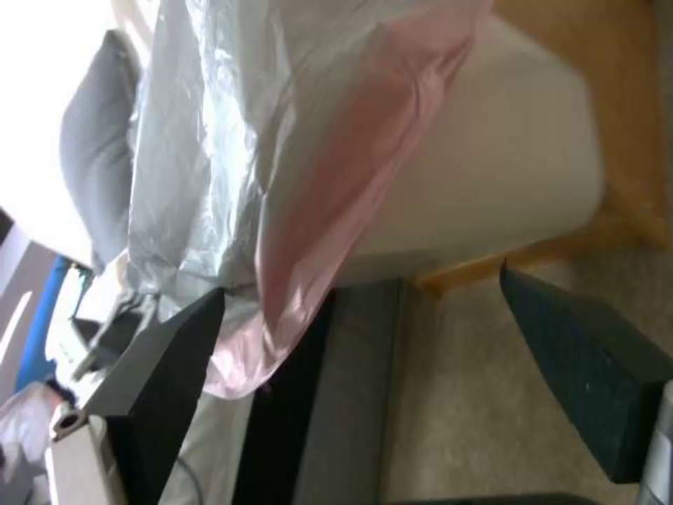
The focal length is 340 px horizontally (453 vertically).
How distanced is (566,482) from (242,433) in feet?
1.486

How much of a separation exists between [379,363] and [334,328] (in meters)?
0.123

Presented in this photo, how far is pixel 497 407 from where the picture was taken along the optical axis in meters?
0.522

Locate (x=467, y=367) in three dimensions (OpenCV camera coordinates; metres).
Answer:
(0.233, 0.151, 0.603)

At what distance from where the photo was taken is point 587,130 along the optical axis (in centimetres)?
36.4

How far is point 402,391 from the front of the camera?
726mm

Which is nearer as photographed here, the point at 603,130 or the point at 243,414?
the point at 603,130

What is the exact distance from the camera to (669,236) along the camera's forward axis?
1.338ft

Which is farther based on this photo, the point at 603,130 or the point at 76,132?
the point at 76,132

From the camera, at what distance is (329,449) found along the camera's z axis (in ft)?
2.130

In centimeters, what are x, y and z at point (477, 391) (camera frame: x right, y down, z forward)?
(23.6, 17.1, 56.3)

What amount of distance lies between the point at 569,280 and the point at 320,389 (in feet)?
1.459

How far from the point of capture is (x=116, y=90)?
673mm

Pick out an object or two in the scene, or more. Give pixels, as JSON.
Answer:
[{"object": "cream rounded wall", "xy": [491, 160]}]

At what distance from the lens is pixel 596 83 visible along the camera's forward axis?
15.40 inches

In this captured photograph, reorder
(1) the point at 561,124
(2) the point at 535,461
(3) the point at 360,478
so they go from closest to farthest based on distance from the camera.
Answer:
(1) the point at 561,124 → (2) the point at 535,461 → (3) the point at 360,478

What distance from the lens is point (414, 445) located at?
2.123 feet

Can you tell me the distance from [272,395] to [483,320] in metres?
0.387
